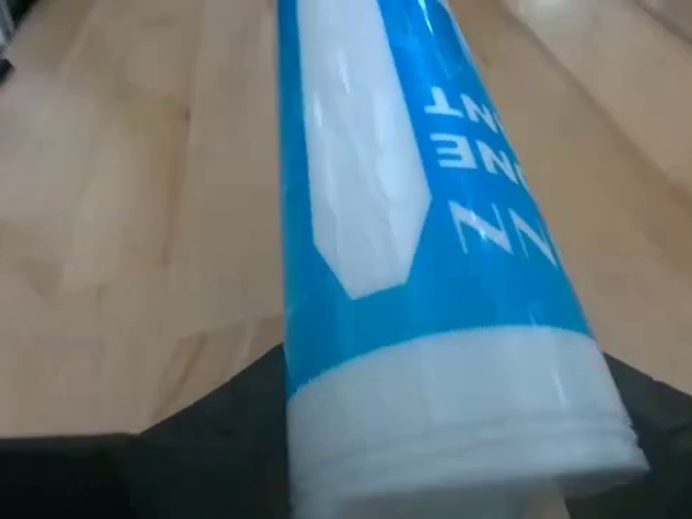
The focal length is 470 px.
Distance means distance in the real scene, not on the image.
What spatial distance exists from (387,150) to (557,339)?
0.038 m

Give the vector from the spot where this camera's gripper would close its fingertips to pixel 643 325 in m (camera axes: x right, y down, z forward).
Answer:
(0.066, 0.000, 0.020)

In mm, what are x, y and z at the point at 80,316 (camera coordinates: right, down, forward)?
(-96, 21, 177)

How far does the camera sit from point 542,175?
0.567 feet

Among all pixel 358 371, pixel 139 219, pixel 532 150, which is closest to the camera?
pixel 358 371

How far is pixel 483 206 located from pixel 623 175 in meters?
0.129

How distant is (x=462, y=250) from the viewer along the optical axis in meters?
0.063

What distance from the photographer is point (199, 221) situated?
0.644 feet

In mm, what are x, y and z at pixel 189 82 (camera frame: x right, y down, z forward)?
(-89, -101, 276)

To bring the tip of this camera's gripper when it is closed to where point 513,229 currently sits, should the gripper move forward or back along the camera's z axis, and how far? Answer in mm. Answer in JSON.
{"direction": "back", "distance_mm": 41}

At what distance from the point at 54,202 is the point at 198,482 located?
0.222 metres

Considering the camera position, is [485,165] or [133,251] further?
[133,251]

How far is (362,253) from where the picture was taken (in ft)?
0.217

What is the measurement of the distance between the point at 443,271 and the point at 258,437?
3.2 centimetres

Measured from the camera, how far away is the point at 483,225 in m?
0.065

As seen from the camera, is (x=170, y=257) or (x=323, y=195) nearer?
(x=323, y=195)

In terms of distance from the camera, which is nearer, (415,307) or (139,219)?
(415,307)

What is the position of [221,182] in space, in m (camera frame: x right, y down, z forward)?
(-0.054, -0.034, 0.210)

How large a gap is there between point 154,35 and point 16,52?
11.2cm

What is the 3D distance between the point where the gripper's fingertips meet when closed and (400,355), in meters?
0.052

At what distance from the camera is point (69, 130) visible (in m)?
0.268

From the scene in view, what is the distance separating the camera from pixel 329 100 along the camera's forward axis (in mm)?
84

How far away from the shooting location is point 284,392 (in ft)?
0.231

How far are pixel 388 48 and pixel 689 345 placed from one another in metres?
0.113

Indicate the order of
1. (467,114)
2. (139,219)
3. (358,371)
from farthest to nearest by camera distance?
(139,219), (467,114), (358,371)

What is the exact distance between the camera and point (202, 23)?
1.080 ft

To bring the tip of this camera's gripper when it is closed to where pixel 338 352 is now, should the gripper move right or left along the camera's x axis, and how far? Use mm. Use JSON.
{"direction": "left", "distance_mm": 21}
